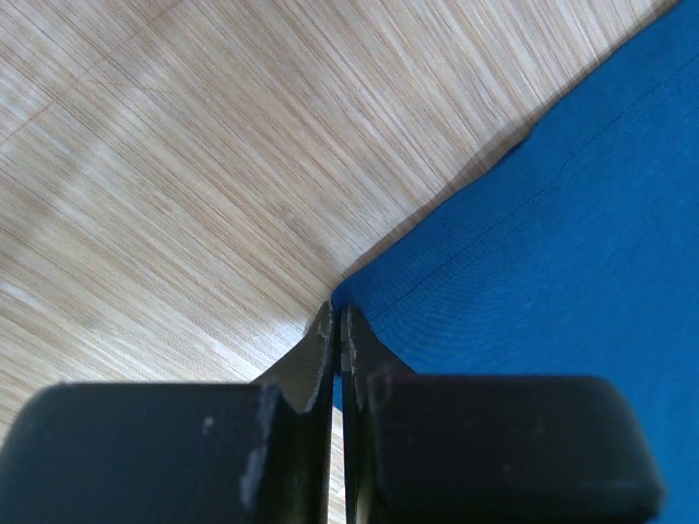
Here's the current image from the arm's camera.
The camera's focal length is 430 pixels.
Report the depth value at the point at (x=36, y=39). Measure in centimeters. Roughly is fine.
11 cm.
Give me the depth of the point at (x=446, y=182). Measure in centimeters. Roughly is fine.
14 cm.
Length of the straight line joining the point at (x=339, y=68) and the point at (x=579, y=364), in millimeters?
162 mm.
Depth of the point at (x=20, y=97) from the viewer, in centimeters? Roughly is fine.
11 cm.
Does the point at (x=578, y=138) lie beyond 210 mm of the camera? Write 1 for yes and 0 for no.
0
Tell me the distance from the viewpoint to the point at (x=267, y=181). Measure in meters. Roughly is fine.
0.13 m.
